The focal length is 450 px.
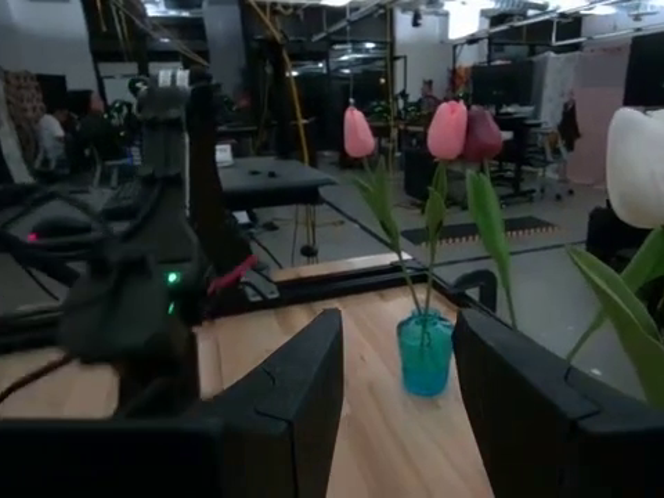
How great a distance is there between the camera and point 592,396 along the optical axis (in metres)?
0.06

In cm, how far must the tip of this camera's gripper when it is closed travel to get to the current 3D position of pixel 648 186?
11.5

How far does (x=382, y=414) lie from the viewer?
49.8 centimetres

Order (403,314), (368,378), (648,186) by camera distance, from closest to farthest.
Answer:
(648,186) < (368,378) < (403,314)

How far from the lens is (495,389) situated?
79mm

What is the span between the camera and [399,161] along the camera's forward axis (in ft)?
17.51

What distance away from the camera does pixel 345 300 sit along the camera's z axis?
787 millimetres

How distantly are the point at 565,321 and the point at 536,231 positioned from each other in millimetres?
1614

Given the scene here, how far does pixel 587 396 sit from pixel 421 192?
4842 millimetres

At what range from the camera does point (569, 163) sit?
5.01 m

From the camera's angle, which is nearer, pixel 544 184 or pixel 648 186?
pixel 648 186

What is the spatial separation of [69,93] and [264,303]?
5322 mm

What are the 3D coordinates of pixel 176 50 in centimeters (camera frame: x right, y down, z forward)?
(-168.4, -215.8, 498.1)

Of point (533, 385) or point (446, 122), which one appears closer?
point (533, 385)

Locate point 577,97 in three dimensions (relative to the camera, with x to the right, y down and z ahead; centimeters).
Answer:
(279.2, -172.3, 491.4)

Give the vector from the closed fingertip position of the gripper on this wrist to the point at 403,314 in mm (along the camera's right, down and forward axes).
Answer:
(99, 88, 617)

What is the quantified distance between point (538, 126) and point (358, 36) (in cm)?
236.5

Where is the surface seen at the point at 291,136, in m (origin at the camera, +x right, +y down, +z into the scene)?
(-0.128, -0.359, 1.445)

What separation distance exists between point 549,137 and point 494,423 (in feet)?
18.16

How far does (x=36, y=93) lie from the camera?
4.92m

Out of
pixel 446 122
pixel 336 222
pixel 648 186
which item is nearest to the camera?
pixel 648 186

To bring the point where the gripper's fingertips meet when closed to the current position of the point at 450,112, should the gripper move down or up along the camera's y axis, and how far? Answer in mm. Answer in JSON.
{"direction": "up", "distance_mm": 131}

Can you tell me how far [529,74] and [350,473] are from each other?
4.97 meters

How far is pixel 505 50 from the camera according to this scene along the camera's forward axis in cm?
523.1

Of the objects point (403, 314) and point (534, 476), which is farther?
point (403, 314)

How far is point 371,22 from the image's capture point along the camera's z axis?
5334 mm

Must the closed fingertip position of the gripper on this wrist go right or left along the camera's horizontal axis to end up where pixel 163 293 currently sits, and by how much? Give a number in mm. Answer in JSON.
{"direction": "left", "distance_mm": 124}
